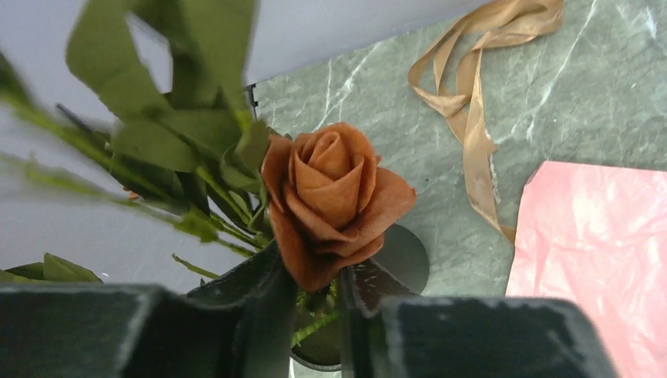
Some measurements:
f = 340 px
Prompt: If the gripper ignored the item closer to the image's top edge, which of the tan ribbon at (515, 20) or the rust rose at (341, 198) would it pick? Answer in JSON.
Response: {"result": "the rust rose"}

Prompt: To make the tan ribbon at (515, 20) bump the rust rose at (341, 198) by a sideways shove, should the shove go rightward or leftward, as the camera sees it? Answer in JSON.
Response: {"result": "leftward"}

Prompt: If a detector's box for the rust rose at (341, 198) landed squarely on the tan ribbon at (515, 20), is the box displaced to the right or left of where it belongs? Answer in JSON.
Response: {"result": "right"}

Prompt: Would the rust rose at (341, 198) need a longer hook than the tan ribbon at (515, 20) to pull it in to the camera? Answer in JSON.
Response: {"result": "no"}

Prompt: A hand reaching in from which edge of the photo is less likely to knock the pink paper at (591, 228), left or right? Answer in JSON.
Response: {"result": "left"}

